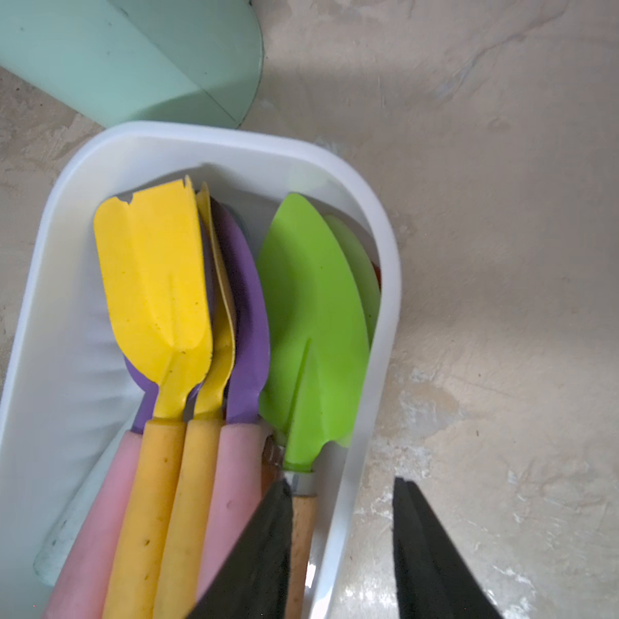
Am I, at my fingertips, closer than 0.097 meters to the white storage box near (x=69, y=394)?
no
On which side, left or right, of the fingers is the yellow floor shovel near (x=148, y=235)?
left
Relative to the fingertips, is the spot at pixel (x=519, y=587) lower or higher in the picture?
lower
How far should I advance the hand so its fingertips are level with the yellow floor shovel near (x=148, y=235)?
90 millimeters
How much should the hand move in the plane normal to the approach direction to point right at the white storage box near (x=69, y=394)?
140 millimeters to the left, 30 millimeters down
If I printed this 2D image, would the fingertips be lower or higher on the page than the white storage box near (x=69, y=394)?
lower
